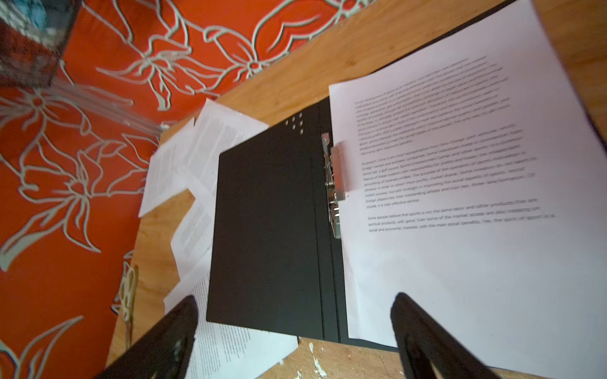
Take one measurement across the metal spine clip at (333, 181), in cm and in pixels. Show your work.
True size ≈ 13.6 cm
Opposite edges: (329, 135), (340, 238)
Size in pixels = sqrt((340 - 329)^2 + (238 - 135)^2) = 104 px
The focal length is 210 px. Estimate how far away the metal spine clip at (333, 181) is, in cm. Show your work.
Depth = focal length * true size / size in pixels = 210 * 13.6 / 104 = 27.5 cm
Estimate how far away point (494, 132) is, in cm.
19.9
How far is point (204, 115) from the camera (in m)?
0.580
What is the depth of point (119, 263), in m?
0.662
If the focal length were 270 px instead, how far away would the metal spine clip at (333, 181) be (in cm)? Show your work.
Depth = focal length * true size / size in pixels = 270 * 13.6 / 104 = 35.3 cm
